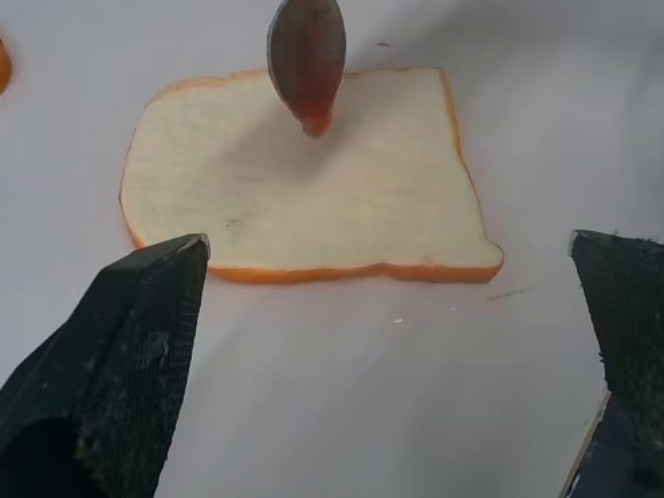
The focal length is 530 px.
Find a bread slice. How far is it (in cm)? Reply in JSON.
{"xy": [307, 181], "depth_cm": 20.5}
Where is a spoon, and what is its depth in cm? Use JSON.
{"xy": [307, 26], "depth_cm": 15.8}
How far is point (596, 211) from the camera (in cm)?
21.5
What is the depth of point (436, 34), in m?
0.29
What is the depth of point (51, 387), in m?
0.06
